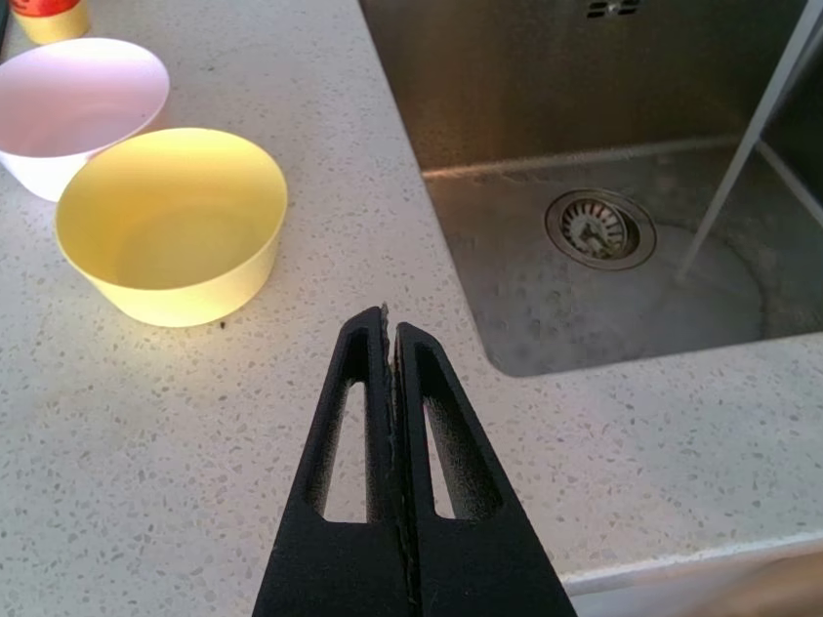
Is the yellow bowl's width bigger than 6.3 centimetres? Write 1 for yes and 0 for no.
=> 1
